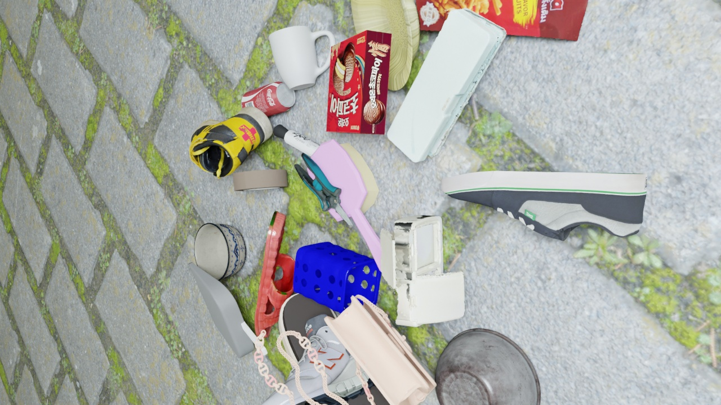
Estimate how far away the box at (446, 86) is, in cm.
66.8
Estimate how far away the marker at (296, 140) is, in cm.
89.5
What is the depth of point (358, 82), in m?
0.736
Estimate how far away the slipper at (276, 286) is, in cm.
89.5
